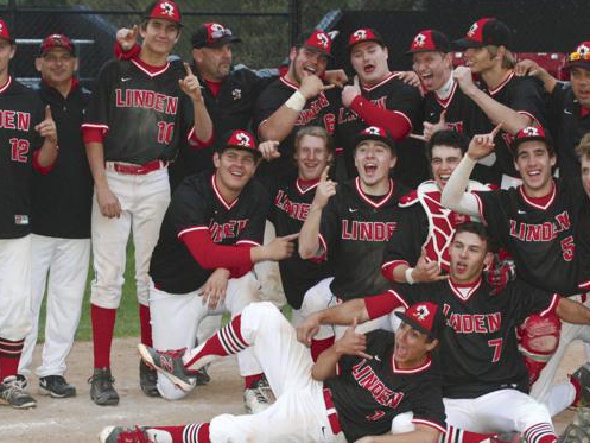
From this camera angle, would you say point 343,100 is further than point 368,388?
Yes

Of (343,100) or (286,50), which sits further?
(286,50)

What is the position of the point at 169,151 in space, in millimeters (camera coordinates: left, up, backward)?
(719, 400, -7496)

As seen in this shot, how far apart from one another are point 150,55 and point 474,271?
235 cm

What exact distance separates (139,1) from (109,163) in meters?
11.1

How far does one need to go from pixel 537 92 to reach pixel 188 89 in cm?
192

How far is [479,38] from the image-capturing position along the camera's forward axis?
714 centimetres

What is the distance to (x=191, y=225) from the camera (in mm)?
7126

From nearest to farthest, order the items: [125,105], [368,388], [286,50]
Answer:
[368,388]
[125,105]
[286,50]

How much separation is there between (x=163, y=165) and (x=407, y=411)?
7.44 feet

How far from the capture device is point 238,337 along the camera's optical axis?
6.60 metres

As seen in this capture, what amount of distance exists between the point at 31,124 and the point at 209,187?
1030mm

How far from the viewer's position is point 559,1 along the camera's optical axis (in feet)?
50.5

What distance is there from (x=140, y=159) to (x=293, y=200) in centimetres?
89

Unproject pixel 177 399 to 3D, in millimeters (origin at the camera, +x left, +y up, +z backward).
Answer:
(658, -998, -7342)

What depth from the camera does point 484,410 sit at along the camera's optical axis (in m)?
6.26

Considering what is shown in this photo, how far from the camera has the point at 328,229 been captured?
22.7 feet

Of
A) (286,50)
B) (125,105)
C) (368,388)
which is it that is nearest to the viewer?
(368,388)

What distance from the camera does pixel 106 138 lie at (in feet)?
24.2

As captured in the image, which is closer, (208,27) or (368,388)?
(368,388)

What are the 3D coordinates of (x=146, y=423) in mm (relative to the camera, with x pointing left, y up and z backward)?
(770, -1048, -6804)

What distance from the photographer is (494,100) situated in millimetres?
7021

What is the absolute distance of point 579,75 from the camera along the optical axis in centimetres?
686
